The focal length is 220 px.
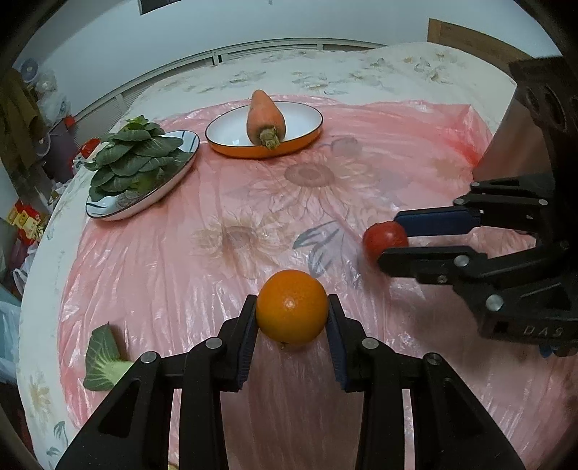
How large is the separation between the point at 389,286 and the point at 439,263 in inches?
2.64

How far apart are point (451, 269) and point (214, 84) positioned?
28.48 inches

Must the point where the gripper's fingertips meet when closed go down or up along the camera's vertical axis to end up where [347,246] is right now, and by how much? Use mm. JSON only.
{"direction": "up", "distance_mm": 32}

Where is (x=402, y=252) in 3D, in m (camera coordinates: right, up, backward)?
(0.058, -0.004, -0.104)

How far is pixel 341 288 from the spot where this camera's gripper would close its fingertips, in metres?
0.042

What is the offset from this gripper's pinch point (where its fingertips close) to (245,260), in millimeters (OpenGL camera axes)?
(-33, 22, -34)

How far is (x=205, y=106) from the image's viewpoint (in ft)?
1.266

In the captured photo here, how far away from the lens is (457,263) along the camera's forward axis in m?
0.077

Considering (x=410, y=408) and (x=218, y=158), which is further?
(x=218, y=158)

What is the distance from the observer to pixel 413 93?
0.460m

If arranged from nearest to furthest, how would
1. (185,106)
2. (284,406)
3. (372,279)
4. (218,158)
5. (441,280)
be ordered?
(441,280) → (284,406) → (372,279) → (218,158) → (185,106)

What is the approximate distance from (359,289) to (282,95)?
376mm

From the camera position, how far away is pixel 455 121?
278mm

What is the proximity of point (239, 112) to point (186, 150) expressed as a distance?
0.132m

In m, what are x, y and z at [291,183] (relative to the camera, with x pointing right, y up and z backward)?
(0.001, 0.060, -0.215)

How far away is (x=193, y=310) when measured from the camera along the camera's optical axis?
0.459ft

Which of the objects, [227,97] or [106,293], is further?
[227,97]

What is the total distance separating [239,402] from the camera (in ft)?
0.354

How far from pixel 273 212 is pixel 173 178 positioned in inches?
4.85

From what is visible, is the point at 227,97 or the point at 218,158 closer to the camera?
the point at 218,158

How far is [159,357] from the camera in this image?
0.213 ft

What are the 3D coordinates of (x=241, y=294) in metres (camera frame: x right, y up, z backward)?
(-0.034, -0.035, -0.148)

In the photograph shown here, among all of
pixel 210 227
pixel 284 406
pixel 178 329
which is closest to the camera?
pixel 284 406

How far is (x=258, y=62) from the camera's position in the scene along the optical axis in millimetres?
737

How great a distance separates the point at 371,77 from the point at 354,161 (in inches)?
21.81

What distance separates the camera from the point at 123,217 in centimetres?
19.9

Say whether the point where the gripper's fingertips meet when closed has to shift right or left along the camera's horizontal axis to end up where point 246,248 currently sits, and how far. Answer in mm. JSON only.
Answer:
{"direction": "left", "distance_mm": 34}
